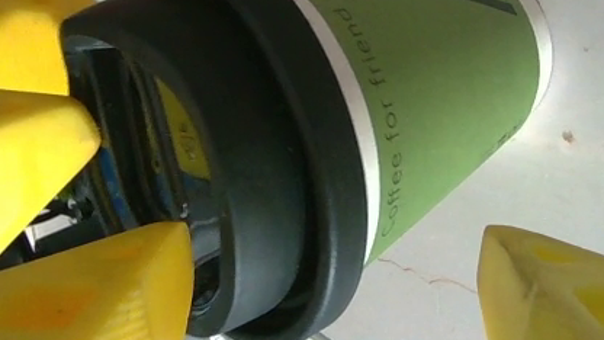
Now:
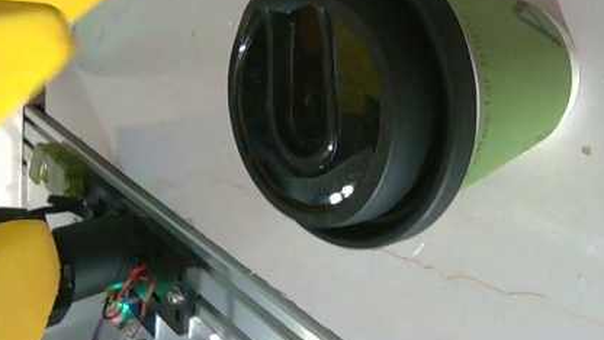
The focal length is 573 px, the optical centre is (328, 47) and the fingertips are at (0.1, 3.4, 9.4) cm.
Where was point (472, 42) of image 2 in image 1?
[356, 57]
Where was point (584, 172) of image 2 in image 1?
[568, 162]
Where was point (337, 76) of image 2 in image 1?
[167, 137]
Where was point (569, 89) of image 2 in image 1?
[537, 65]
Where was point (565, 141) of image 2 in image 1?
[543, 127]
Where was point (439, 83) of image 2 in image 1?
[300, 136]
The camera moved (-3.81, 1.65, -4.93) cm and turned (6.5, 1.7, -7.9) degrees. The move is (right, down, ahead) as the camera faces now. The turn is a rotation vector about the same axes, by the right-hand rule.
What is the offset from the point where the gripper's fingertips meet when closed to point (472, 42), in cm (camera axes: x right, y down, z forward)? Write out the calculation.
Match in image 1: (356, 57)
Lens distortion: small
Corrected for the turn = (356, 57) rotated by (-6.5, -1.7, 7.9) degrees = (333, 125)
Shift in x = 333 - 472 = -139 px
Pixels from centre = 333 - 328 = 5 px
Depth = (focal length · move right - pixels from centre · move ahead) / shift = (573 · (-3.81) - 5 · (-4.93)) / (-139) = (-2183.13 - (-24.65)) / (-139) = -2158.48 / (-139) = 15.5 cm
Right of the camera = (x - centre x) · depth / focal length = (472 - 328) · 15.5 / 573 = 3.9 cm
Down from the camera = (y - centre y) · depth / focal length = (42 - 47) · 15.5 / 573 = -0.1 cm
Offset = (right, down, depth) - fingertips = (3.9, -0.1, 15.5) - (0.1, 3.4, 9.4) = (3.8, -3.5, 6.1) cm
Would closing now pinch that exact spot? no
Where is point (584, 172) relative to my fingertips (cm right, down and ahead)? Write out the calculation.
Match in image 1: (568, 162)
Lens distortion: small
Corrected for the turn = (568, 162) rotated by (-6.5, -1.7, 7.9) degrees = (533, 261)
Shift in y = 261 - 172 = 89 px
Pixels from centre = 261 - 47 = 214 px
Depth = (focal length · move down - pixels from centre · move ahead) / shift = (573 · 1.65 - 214 · (-4.93)) / 89 = (945.45 - (-1055.02)) / 89 = 2000.47 / 89 = 22.5 cm
Right of the camera = (x - centre x) · depth / focal length = (584 - 328) · 22.5 / 573 = 10.1 cm
Down from the camera = (y - centre y) · depth / focal length = (172 - 47) · 22.5 / 573 = 4.9 cm
Offset = (right, down, depth) - fingertips = (10.1, 4.9, 22.5) - (0.1, 3.4, 9.4) = (10.0, 1.5, 13.1) cm
Would closing now pinch that exact spot? no
